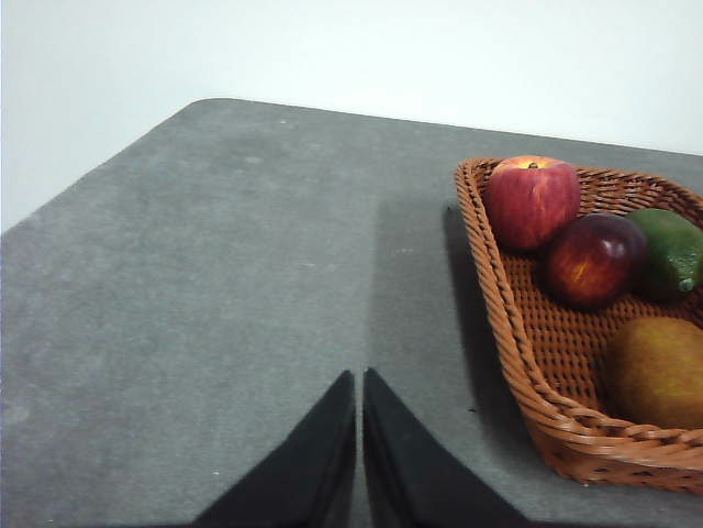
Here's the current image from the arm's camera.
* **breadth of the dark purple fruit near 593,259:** 6.7 centimeters.
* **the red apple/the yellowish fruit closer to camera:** The yellowish fruit.
